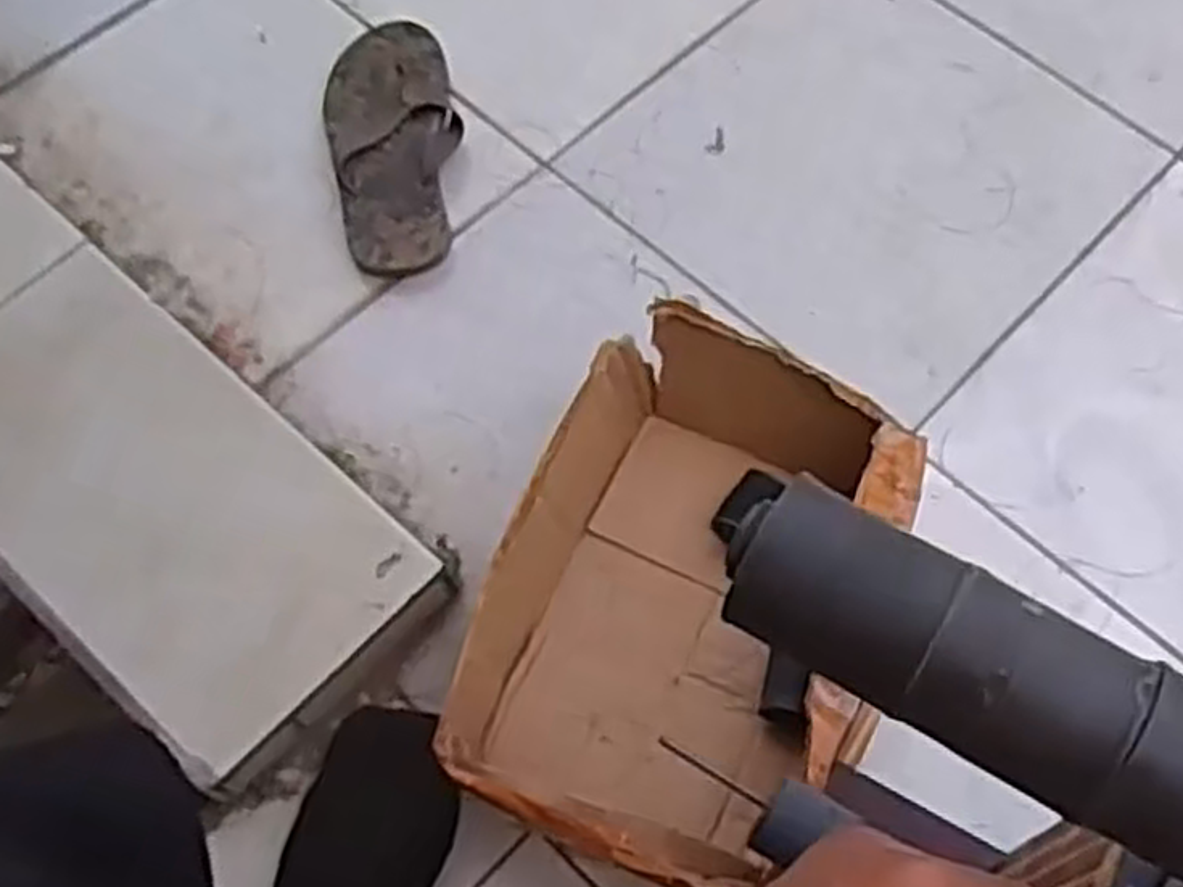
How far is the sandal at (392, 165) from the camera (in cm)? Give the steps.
Edge pixels: (370, 27), (419, 273)
Physical span ≈ 21.2 cm
Span in the image = sqrt((419 - 370)^2 + (273 - 27)^2) = 251 px
Focal length ≈ 1190 px
Depth = focal length * physical span / span in the image = 1190 * 21.2 / 251 = 100.5 cm
